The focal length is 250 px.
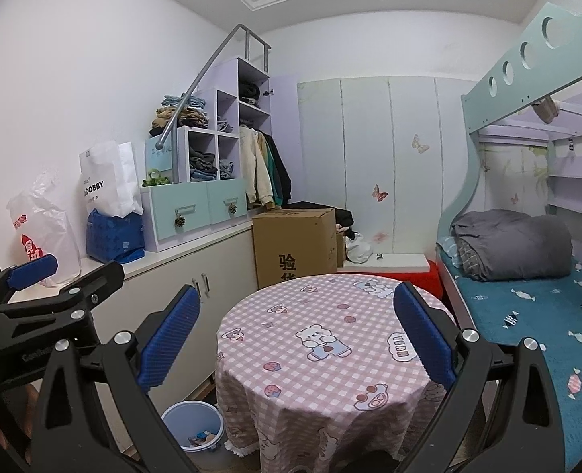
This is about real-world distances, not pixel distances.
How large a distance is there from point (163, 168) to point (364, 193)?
1461 millimetres

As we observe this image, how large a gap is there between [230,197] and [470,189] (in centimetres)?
177.3

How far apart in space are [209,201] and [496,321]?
1526 mm

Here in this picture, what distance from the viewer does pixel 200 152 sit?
4.386ft

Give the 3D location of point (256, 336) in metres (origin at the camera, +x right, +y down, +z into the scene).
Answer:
(-0.077, 0.225, 0.519)

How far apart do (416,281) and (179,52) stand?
92.50 inches

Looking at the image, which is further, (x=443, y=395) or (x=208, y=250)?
(x=208, y=250)

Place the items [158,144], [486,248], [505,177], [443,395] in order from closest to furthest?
[443,395] < [158,144] < [486,248] < [505,177]

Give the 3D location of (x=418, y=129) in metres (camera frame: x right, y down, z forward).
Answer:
(0.993, -0.812, 1.605)

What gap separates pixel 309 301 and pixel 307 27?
2.330m

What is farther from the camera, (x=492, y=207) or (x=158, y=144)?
(x=492, y=207)

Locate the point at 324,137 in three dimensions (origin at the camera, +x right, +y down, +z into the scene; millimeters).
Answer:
(274, -804, 1888)

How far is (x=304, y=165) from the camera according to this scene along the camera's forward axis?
199.9cm

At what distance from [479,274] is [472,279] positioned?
66 millimetres

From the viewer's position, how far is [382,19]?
56.04 inches

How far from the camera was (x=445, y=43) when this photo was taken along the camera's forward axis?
1.291 meters

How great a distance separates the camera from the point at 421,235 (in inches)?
70.74

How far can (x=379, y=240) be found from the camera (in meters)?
1.928

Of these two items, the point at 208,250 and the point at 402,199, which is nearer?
the point at 208,250

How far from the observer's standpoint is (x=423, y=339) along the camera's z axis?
3.16 inches

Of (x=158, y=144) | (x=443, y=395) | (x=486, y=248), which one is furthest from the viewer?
(x=486, y=248)

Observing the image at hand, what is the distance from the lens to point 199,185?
1197 mm

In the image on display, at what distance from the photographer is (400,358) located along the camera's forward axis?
0.395 meters
